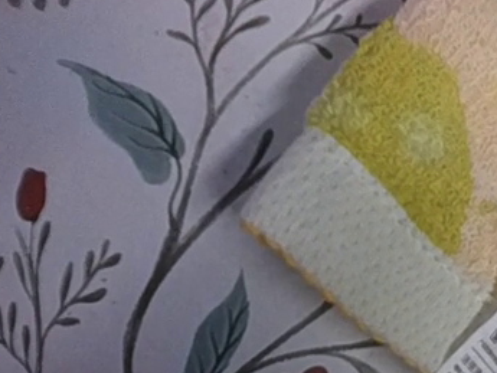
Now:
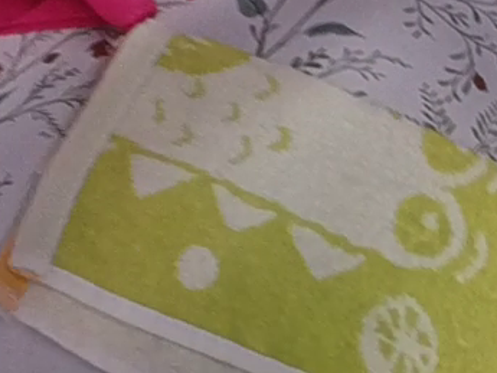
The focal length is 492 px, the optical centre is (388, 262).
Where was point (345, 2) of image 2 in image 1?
out of view
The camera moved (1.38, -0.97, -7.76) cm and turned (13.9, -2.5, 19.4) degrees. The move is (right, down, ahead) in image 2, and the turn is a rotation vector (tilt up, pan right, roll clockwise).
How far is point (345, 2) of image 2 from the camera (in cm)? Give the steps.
Match in image 1: out of view, so can't triangulate
Depth by eye ≈ 22.8 cm
